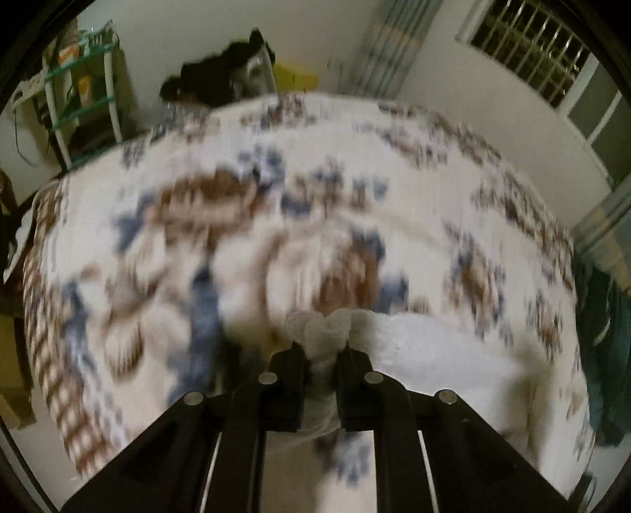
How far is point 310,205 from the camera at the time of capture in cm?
32.8

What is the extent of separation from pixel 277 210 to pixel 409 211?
0.736 feet

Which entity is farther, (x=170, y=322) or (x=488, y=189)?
(x=488, y=189)

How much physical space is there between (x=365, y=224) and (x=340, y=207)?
4.4cm

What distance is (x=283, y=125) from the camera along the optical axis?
1.408 ft

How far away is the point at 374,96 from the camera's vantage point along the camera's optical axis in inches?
54.15

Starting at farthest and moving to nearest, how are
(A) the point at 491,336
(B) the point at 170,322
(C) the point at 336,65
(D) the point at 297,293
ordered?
1. (C) the point at 336,65
2. (A) the point at 491,336
3. (D) the point at 297,293
4. (B) the point at 170,322

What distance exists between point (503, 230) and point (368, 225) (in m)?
0.45

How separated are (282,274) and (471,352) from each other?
285 mm

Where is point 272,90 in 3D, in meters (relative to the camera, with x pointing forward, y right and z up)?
(0.946, -0.222, 0.860)

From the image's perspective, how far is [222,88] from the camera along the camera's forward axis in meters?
0.81

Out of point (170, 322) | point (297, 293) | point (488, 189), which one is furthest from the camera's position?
point (488, 189)

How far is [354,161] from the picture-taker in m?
0.41

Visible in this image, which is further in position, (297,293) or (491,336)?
(491,336)

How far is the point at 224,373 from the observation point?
0.20 meters

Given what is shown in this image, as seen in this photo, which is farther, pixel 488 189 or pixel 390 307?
pixel 488 189

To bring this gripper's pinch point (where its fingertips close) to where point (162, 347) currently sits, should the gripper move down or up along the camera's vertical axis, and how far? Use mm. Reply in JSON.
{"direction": "down", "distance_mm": 43}

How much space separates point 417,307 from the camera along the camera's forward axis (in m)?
0.30

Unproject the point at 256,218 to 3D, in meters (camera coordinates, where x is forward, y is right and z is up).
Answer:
(0.294, -0.077, 0.060)

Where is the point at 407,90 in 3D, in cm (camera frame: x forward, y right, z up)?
(129.3, 63.7, 124.2)

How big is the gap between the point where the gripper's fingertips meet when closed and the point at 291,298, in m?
0.13

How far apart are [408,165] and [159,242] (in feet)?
1.61

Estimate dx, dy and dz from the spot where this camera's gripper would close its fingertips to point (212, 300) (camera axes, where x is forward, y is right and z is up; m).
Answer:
(0.099, -0.107, 0.000)

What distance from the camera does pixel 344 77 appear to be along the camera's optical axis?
1442mm

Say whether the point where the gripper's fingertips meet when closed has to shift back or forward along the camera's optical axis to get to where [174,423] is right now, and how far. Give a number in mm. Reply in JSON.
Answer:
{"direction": "back", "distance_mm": 79}

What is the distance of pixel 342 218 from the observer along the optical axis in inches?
13.11

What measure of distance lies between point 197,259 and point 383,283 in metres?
0.23
